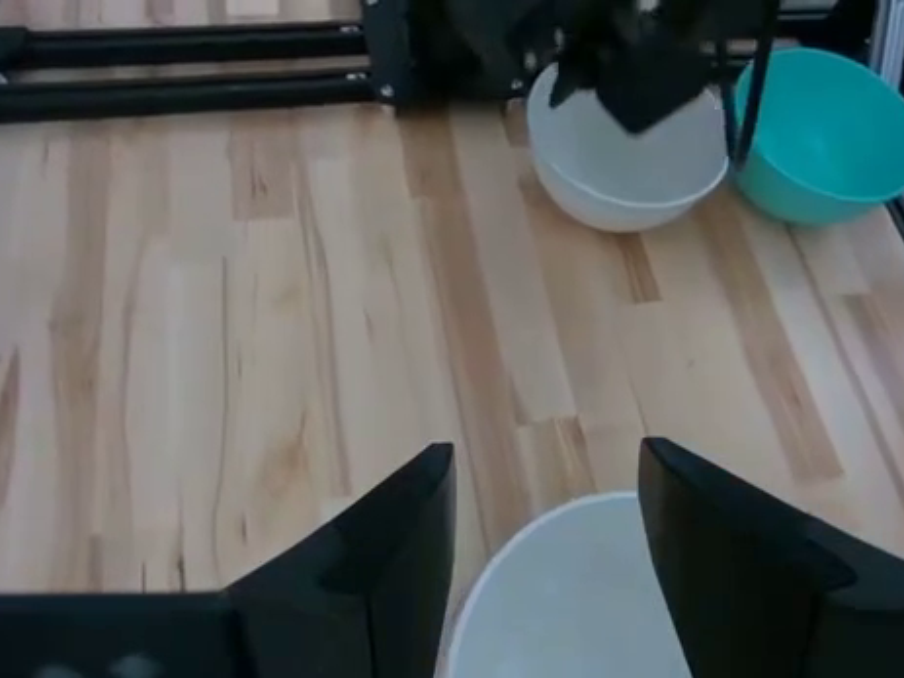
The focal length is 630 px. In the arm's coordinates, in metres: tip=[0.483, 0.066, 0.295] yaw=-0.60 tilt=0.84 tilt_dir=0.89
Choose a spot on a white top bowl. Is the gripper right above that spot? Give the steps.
White top bowl: at (625, 182)
Where the gripper would land: (482, 586)
Offset right in the picture: about 0.122 m
Offset up in the picture: about 0.323 m
Picture right, in the arm's axes = (cos(yaw), sin(yaw)) = (cos(-0.60), sin(-0.60)) = (0.825, -0.565)
Picture up, in the arm's axes = (-sin(yaw), cos(yaw)) = (0.565, 0.825)
Move = offset right * picture right + offset up * picture up = 0.122 * (0.825, -0.565) + 0.323 * (0.565, 0.825) = (0.283, 0.198) m
Goal = tip + move = (0.483, 0.066) + (0.283, 0.198) = (0.766, 0.264) m
Distance to move = sqrt(0.283^2 + 0.198^2) = 0.345 m
Lined up (within 0.02 m)? 0.345 >= 0.02, so no
